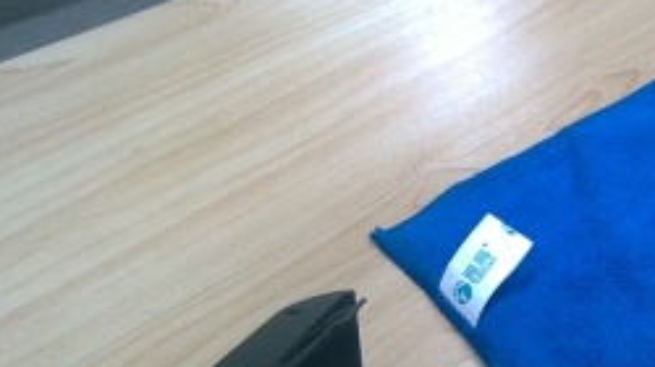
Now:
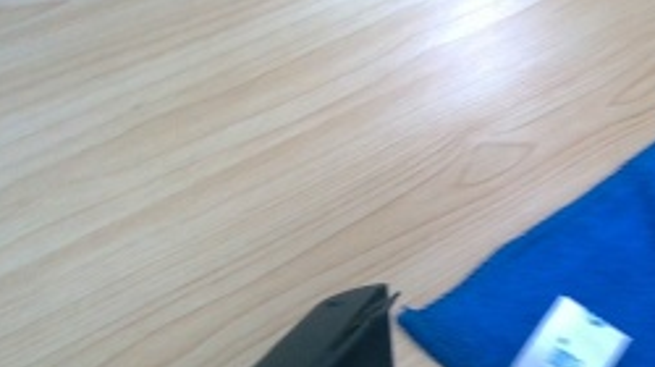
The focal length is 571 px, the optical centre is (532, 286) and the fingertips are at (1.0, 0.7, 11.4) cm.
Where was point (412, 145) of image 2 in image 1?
[374, 174]
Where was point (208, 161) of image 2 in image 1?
[200, 195]
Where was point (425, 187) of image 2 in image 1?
[386, 209]
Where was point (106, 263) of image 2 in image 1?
[117, 286]
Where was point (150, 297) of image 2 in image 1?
[156, 312]
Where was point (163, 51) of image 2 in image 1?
[158, 101]
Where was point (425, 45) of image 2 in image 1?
[387, 84]
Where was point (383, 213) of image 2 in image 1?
[350, 233]
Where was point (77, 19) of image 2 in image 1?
[81, 76]
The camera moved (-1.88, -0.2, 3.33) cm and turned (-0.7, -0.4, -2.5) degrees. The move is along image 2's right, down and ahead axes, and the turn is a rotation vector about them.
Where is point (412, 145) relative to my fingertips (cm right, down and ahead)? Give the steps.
Same point in image 1: (374, 174)
Lens distortion: small
Corrected for the turn = (374, 174) rotated by (0.7, 0.4, 2.5) degrees = (383, 160)
Disparity in x = 383 − 412 = -29 px
Pixels from centre = 383 − 532 = -149 px
Depth = (focal length × move right − pixels from centre × move ahead) / disparity = (571 × (-1.88) − (-149) × 3.33) / (-29) = (-1073.48 − (-496.17)) / (-29) = -577.31 / (-29) = 19.9 cm
Right of the camera = (x − centre x) × depth / focal length = (412 − 532) × 19.9 / 571 = -4.2 cm
Down from the camera = (y − centre y) × depth / focal length = (145 − 286) × 19.9 / 571 = -4.9 cm
From the fingertips = (right, down, depth) − fingertips = (-4.2, -4.9, 19.9) − (1.0, 0.7, 11.4) = (-5.2, -5.6, 8.5) cm
Would the fingertips close on that exact spot? no
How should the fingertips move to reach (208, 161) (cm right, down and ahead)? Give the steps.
Same point in image 1: (200, 195)
Lens distortion: small
Corrected for the turn = (200, 195) rotated by (0.7, 0.4, 2.5) degrees = (209, 174)
Disparity in y = 174 − 161 = 13 px
Pixels from centre = 174 − 286 = -112 px
Depth = (focal length × move down − pixels from centre × move ahead) / disparity = (571 × (-0.2) − (-112) × 3.33) / 13 = (-114.2 − (-372.96)) / 13 = 258.76 / 13 = 19.9 cm
Right of the camera = (x − centre x) × depth / focal length = (208 − 532) × 19.9 / 571 = -11.3 cm
Down from the camera = (y − centre y) × depth / focal length = (161 − 286) × 19.9 / 571 = -4.4 cm
From the fingertips = (right, down, depth) − fingertips = (-11.3, -4.4, 19.9) − (1.0, 0.7, 11.4) = (-12.3, -5.1, 8.5) cm
Would the fingertips close on that exact spot? no
